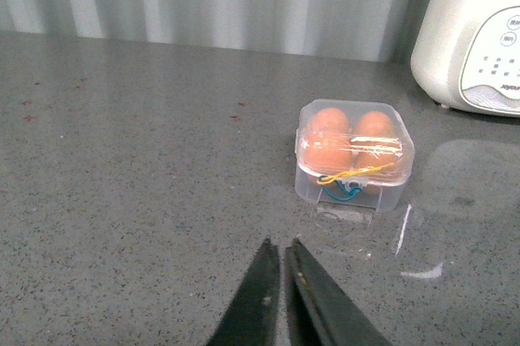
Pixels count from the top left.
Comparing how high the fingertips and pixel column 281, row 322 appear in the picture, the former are higher.
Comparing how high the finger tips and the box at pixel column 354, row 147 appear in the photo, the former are lower.
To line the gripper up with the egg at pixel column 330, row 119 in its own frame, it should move 0.07 meters to the right and 0.06 meters down.
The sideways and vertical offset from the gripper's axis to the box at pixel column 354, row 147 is 0.09 meters to the right and 0.07 meters down.
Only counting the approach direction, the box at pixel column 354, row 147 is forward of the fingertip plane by 0.21 meters.
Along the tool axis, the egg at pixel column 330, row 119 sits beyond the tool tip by 0.25 meters.
